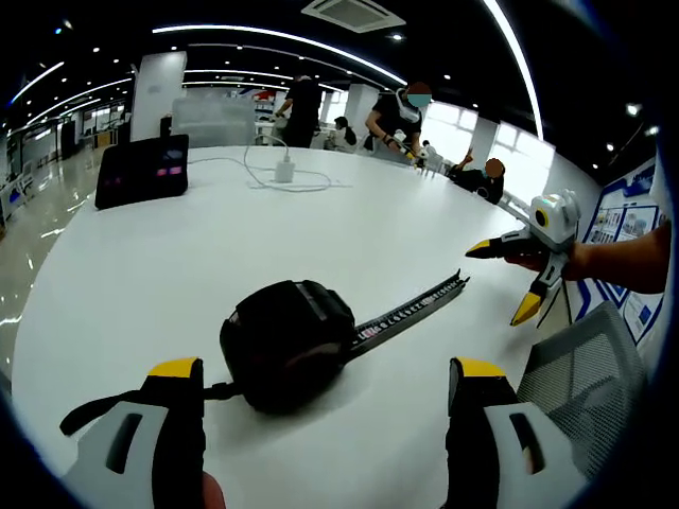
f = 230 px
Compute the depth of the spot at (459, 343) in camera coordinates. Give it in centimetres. Looks like 22.2cm.
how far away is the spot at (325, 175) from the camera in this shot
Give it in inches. 27.0in from the camera.
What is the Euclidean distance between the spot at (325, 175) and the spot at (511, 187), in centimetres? roughly 521.7cm
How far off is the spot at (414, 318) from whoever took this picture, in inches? That's 9.3in.
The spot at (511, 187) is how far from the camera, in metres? That's 3.672m.
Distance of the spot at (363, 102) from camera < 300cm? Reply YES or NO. NO
